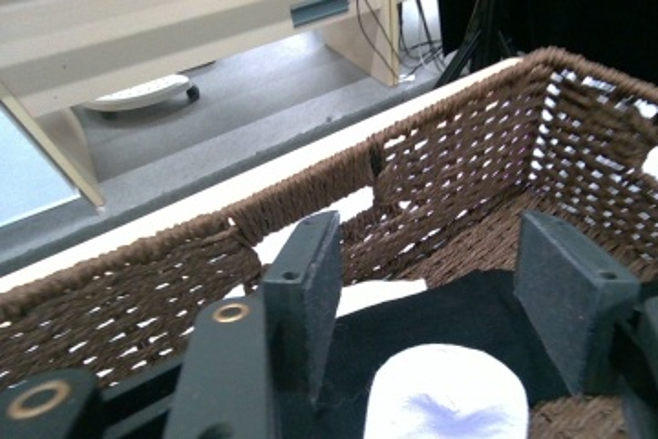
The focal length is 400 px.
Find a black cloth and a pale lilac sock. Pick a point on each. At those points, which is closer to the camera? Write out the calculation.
Black cloth: pixel (457, 311), depth ≈ 23.2 cm
Pale lilac sock: pixel (448, 396), depth ≈ 19.1 cm
Depths: 19.1 < 23.2
Closer: pale lilac sock
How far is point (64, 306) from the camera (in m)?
0.167
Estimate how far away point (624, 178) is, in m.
0.261
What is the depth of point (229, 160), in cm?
145.7
